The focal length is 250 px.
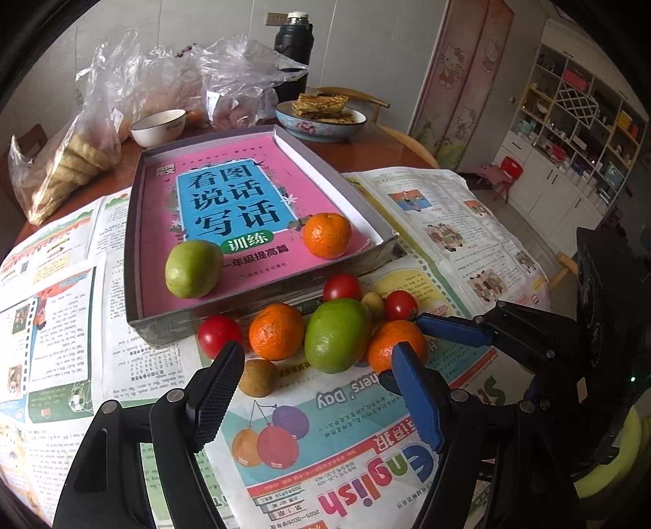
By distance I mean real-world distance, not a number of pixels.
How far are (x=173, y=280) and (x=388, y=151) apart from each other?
1.542 ft

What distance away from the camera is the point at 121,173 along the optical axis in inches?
11.84

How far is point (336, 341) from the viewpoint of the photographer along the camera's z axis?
147mm

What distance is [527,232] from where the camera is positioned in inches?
77.19

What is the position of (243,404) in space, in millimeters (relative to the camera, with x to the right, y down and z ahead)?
(-51, 83, 145)

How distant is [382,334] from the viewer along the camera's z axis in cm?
16.2

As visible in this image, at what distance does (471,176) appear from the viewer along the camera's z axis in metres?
2.246

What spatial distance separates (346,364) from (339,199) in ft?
0.622

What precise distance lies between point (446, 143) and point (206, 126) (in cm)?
201.1

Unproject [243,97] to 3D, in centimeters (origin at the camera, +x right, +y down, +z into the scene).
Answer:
(-14.0, -33.2, 35.7)

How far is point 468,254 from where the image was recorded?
28.0 centimetres

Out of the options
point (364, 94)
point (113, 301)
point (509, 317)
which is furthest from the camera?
point (364, 94)

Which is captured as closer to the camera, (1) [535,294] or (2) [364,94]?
(1) [535,294]

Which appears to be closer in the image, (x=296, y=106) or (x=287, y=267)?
(x=287, y=267)

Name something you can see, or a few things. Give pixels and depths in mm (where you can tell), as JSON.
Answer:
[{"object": "grey box tray", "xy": [134, 252], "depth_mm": 182}, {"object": "small brown fruit", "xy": [258, 377], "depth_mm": 141}, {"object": "orange", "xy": [326, 235], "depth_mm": 199}, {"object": "white bowl", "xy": [159, 128], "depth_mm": 309}, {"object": "big green fruit", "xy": [338, 336], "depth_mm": 148}, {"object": "black flask", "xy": [294, 53]}]

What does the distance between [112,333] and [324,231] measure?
0.203 metres

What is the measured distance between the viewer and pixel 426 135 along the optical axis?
1566 millimetres

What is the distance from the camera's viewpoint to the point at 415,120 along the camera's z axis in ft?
4.654
